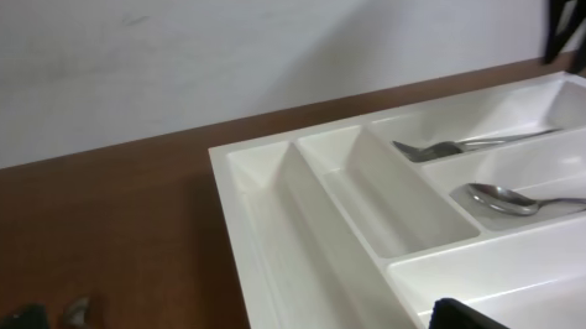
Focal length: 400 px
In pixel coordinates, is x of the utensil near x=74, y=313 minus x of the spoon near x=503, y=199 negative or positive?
Negative.
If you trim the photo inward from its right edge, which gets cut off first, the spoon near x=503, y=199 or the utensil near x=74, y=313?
The spoon.
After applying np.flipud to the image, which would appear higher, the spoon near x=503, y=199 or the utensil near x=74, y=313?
The utensil.
